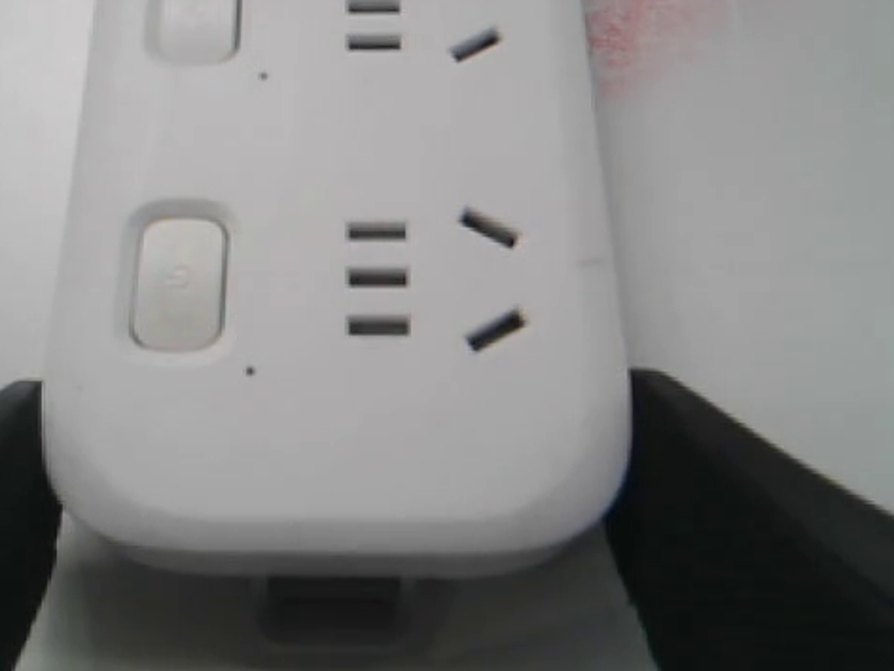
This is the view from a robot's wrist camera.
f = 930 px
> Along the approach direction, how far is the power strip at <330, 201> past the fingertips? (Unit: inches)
Something like 0.2 in.
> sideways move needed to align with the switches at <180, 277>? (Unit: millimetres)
From here, 19 mm to the left.
